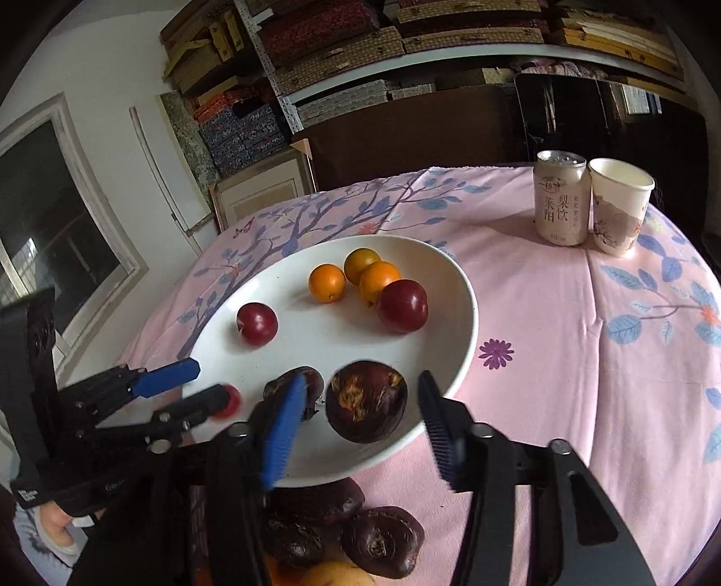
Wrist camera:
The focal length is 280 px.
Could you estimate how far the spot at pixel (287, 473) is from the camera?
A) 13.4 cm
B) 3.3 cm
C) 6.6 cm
A)
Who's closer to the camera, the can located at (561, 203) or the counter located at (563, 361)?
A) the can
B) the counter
B)
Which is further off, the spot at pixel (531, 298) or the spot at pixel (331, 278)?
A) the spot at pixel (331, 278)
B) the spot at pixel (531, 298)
A)
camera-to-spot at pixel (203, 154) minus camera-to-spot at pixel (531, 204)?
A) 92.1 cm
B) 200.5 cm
A)
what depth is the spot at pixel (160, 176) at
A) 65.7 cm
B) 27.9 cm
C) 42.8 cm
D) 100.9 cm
D)
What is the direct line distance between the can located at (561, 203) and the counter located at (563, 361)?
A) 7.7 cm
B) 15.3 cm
B)
